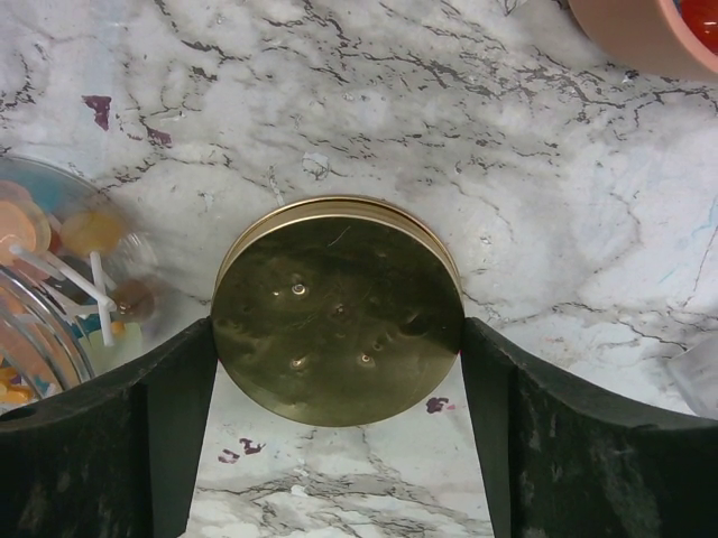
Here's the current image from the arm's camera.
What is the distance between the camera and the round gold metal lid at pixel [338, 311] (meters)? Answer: 0.138 m
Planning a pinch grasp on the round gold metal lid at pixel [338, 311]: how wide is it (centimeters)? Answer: 7.8 cm
